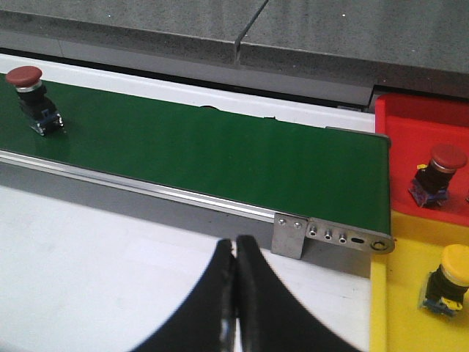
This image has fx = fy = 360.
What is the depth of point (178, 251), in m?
0.41
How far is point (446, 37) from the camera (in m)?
0.59
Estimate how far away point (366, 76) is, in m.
0.55
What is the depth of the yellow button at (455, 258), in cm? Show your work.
Physical size ≈ 3.4 cm
Opposite edges: (455, 244), (455, 283)
Size in pixels = 283 - 244 = 39 px
Distance = focal length · physical size / size in pixels = 360 · 3.4 / 39 = 31.4 cm
